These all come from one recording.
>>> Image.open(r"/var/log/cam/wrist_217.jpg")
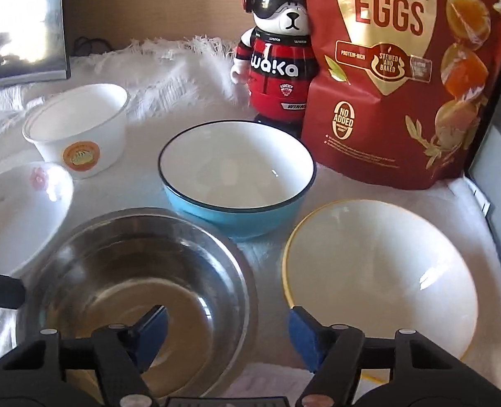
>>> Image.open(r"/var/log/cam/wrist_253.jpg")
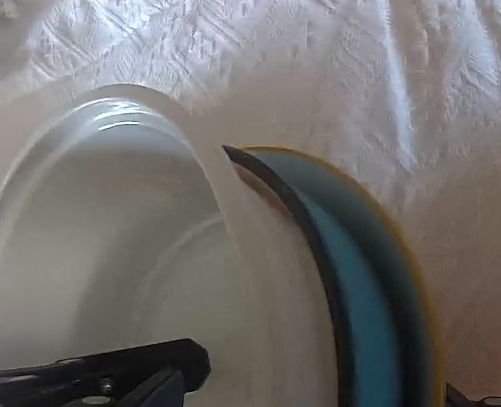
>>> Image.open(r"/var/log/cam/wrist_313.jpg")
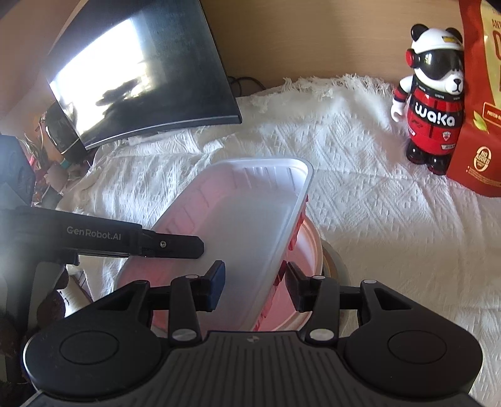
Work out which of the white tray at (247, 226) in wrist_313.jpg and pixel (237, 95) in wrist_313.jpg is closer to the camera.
The white tray at (247, 226) in wrist_313.jpg.

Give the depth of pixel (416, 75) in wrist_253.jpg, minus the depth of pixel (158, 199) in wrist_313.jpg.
-23.6 centimeters.

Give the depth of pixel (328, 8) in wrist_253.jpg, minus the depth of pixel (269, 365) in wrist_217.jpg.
8.4 centimeters.

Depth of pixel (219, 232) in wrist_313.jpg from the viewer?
17.6 centimeters.

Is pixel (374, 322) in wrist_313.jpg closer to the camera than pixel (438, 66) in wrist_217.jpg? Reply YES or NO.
YES.

